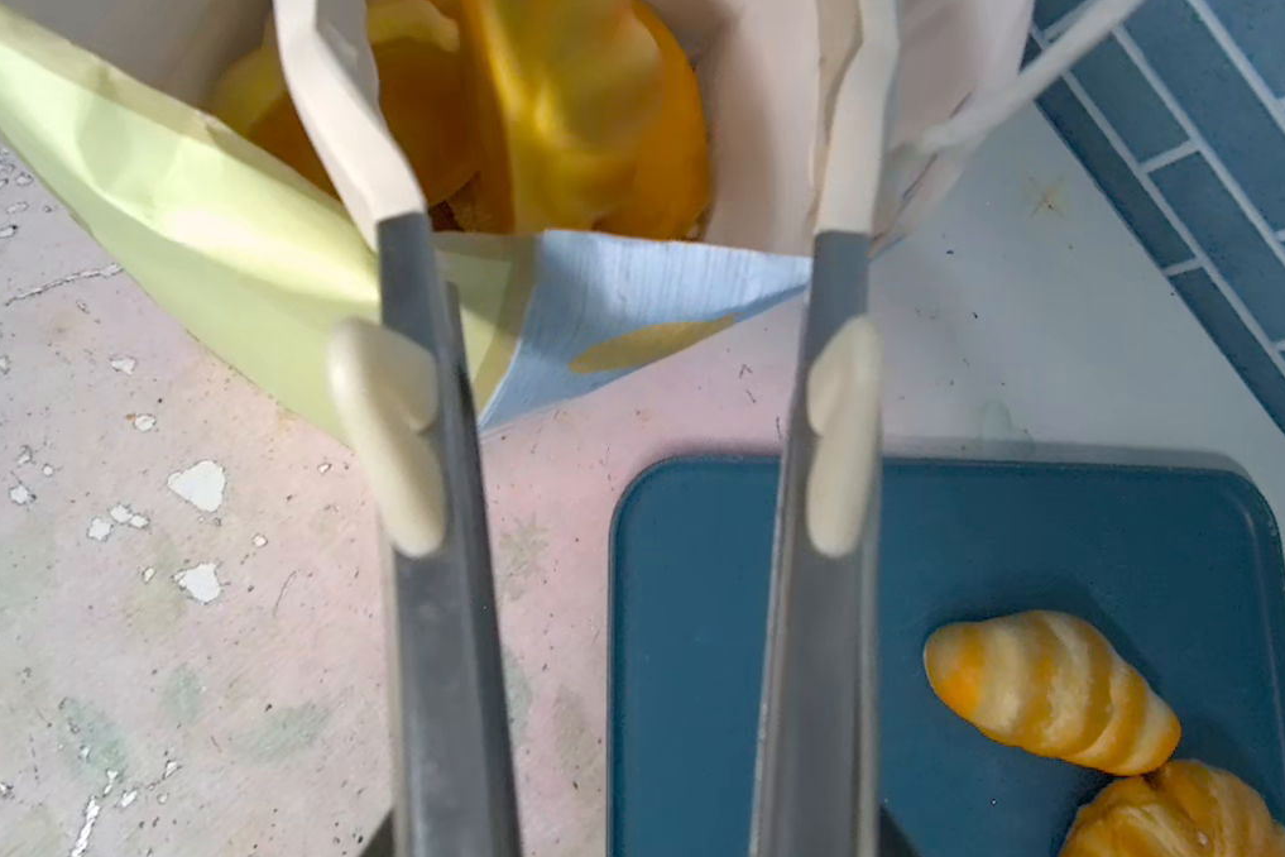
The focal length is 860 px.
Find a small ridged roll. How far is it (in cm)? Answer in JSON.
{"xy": [1048, 689], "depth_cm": 38.0}
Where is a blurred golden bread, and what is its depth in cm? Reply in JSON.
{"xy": [559, 67], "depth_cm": 23.4}
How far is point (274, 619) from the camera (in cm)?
34.1
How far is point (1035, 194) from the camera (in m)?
0.486
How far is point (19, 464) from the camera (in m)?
0.326
